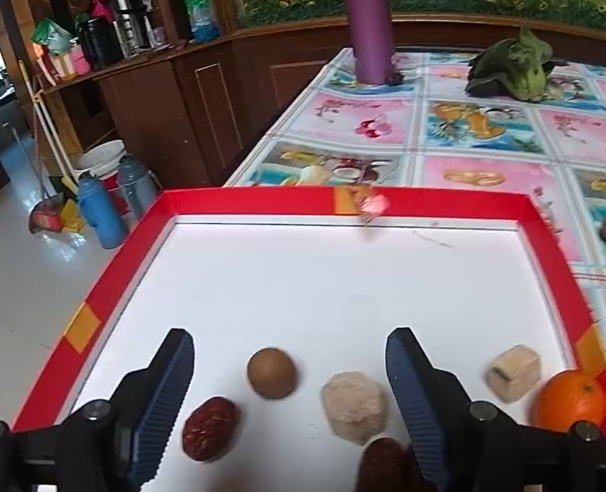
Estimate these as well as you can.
<question>Which is farther away in this picture, the surface at (567, 163) or the surface at (535, 416)? Tell me briefly.</question>
<answer>My answer is the surface at (567, 163).</answer>
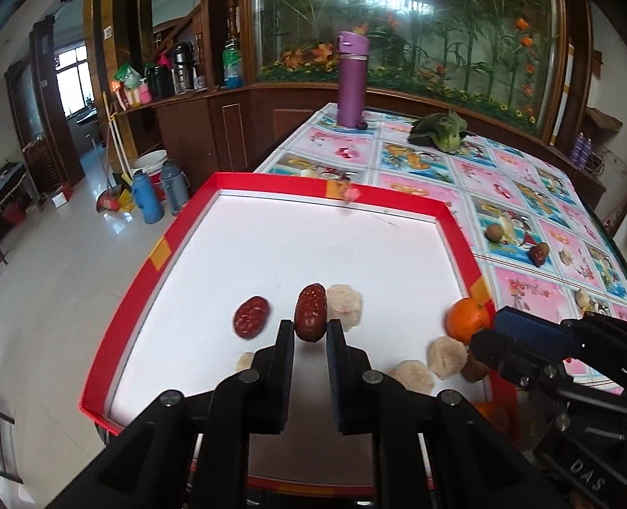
<question>Which is farther away in this picture, the surface at (219, 219) or the surface at (522, 222)? Tell me briefly.</question>
<answer>My answer is the surface at (522, 222).</answer>
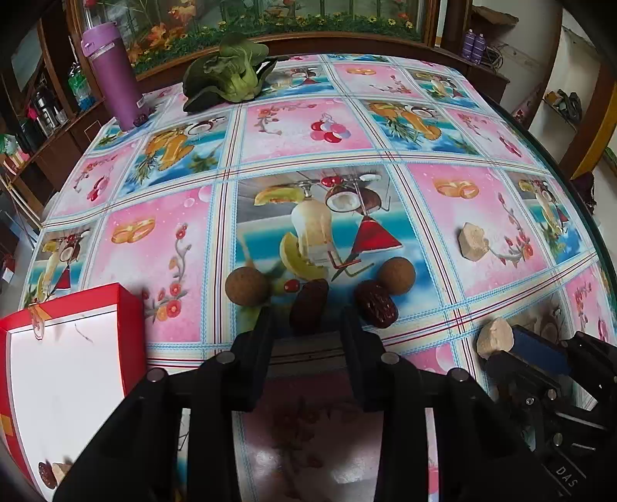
<question>Which is farther away in this picture, the surface at (273, 290) or the surface at (255, 152)? Tell me briefly.</question>
<answer>My answer is the surface at (255, 152).</answer>
